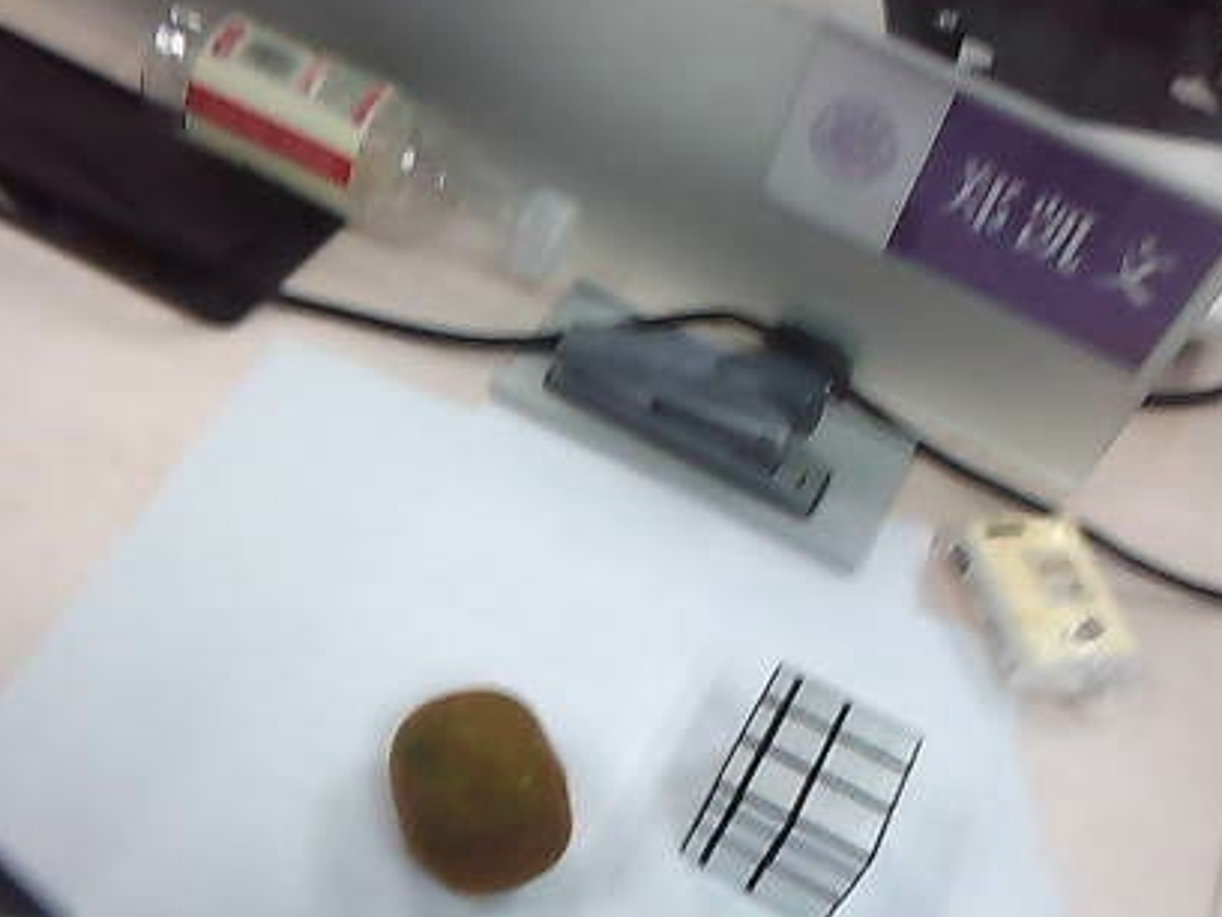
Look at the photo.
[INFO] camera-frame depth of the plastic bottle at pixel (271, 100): 616 mm
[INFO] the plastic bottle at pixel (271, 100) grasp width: 62 mm
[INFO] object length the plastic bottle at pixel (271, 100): 208 mm
